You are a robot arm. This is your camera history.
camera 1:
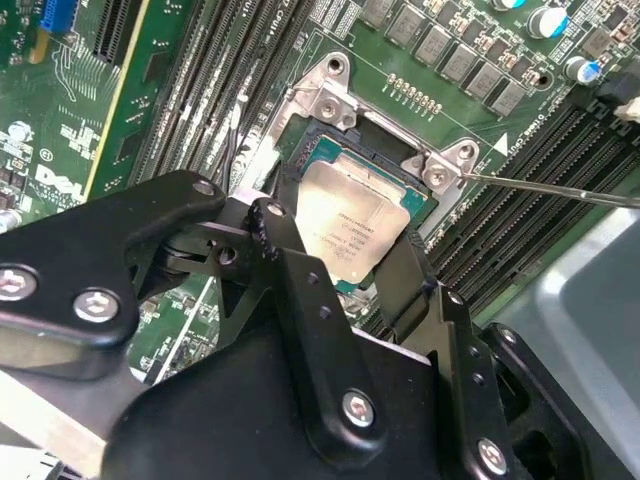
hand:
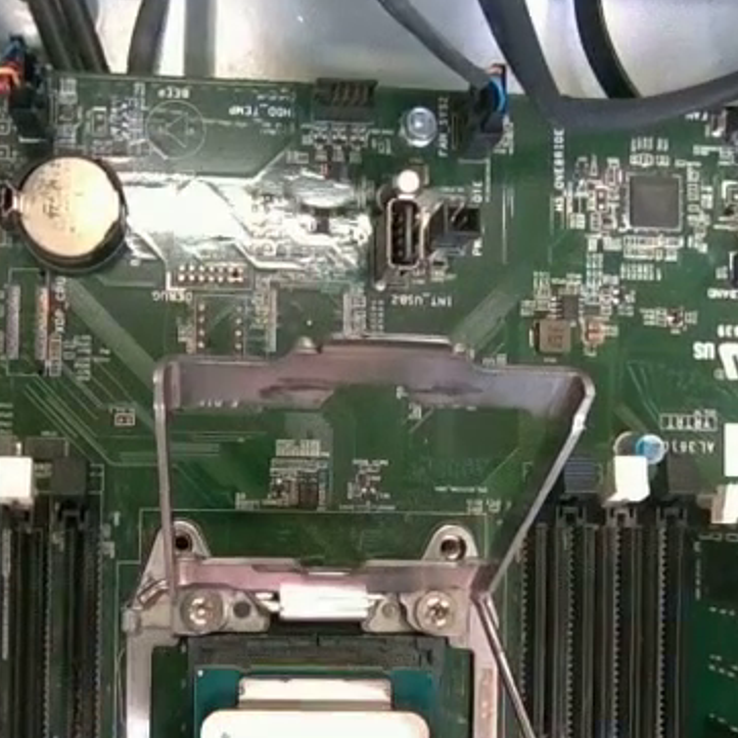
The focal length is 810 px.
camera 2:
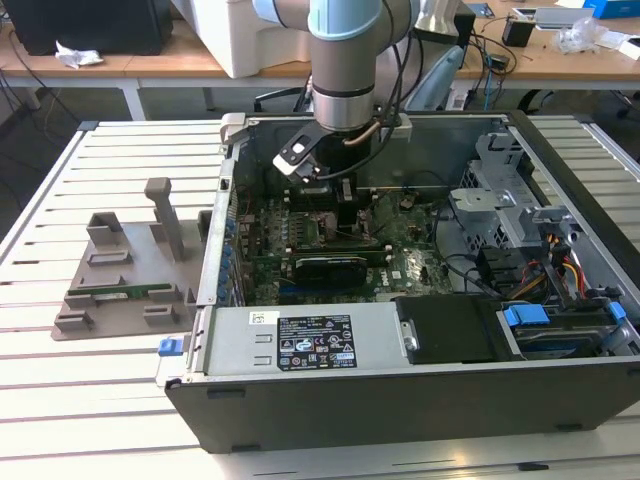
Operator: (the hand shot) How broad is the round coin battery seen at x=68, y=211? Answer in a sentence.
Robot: From the image, the width of the round coin battery seen at x=68, y=211 is estimated at 2.2 cm.
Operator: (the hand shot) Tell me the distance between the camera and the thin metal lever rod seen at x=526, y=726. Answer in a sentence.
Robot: The thin metal lever rod seen at x=526, y=726 is at a depth of 16.8 cm.
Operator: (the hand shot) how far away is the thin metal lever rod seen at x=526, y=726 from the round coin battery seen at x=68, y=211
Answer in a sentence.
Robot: The estimated distance from the thin metal lever rod seen at x=526, y=726 to the round coin battery seen at x=68, y=211 is 14.0 cm.
